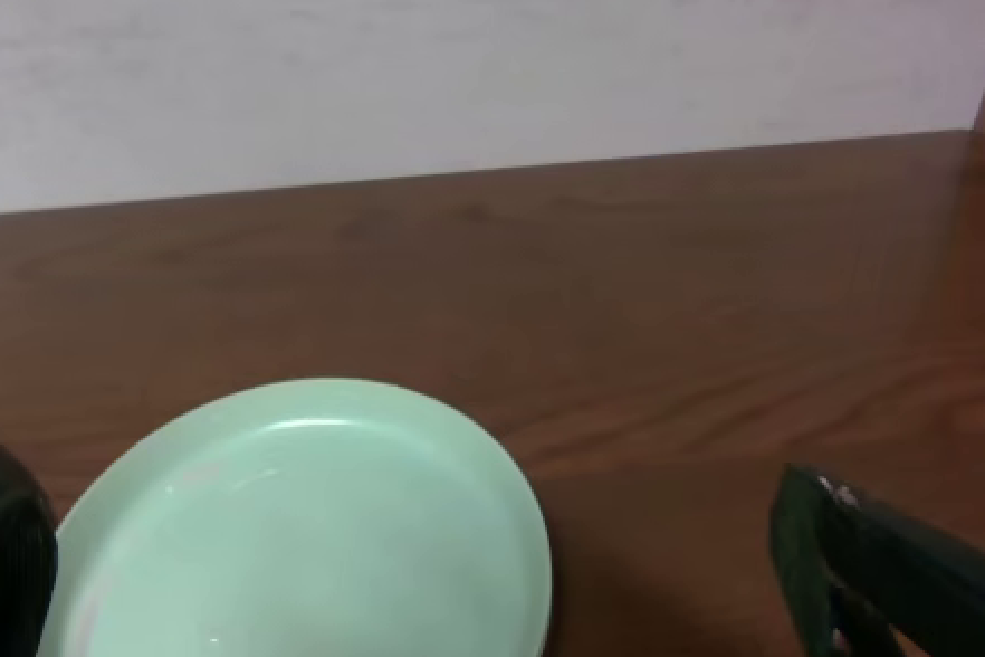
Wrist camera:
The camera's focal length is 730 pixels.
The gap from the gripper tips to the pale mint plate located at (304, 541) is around 8.6 inches.
